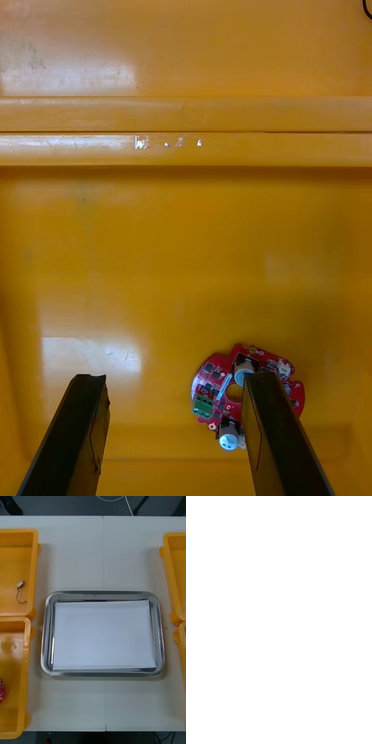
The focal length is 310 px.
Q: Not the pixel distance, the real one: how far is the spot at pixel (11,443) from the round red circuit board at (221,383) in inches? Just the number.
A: 7.8
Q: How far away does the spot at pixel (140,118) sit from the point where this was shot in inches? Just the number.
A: 5.5
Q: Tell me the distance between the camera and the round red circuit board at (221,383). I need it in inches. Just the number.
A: 9.8
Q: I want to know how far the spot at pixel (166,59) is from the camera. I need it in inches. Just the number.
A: 7.5
